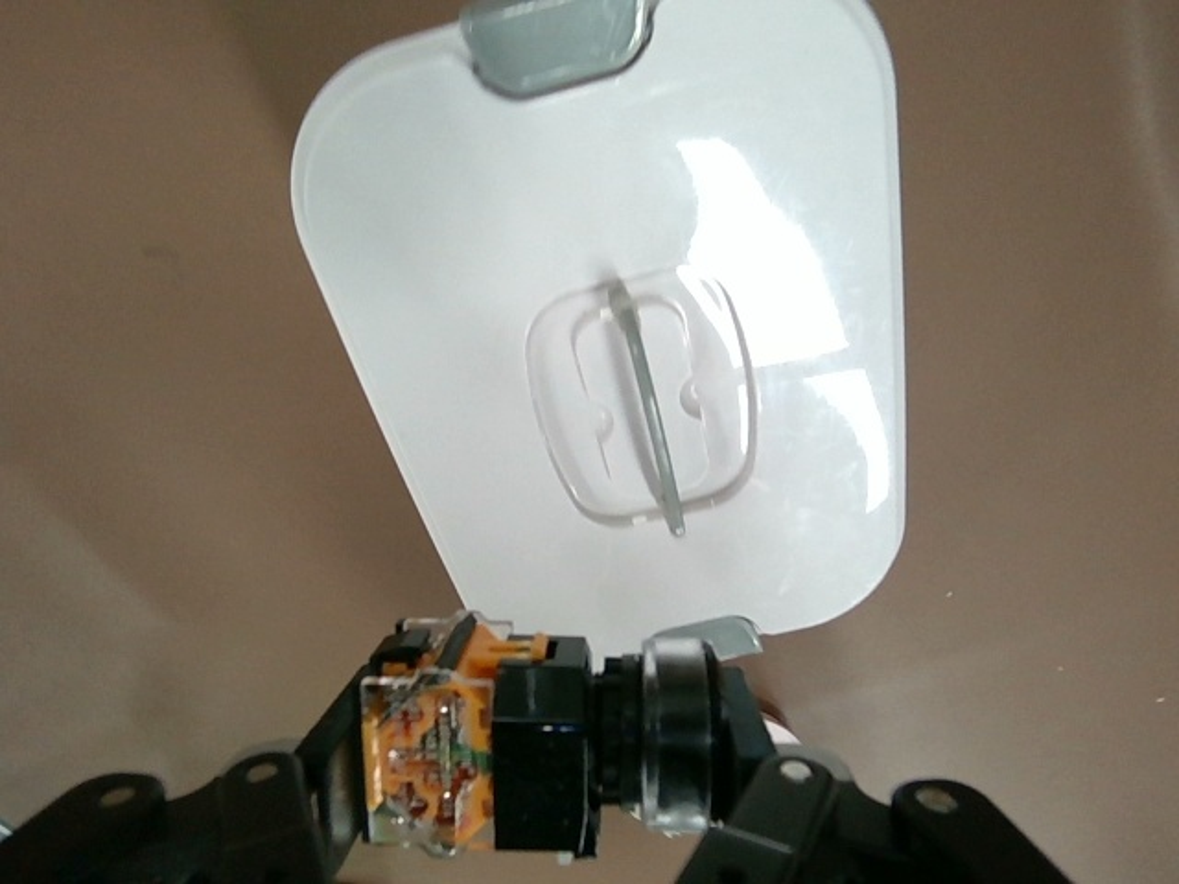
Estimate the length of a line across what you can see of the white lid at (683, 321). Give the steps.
Real span ~ 23.4 cm
Opposite edges: (354, 361), (899, 295)
Span in pixels = sqrt((899 - 354)**2 + (361 - 295)**2) = 549 px
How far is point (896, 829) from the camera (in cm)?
10.4
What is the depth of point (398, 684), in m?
0.128
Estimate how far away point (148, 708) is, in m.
0.610
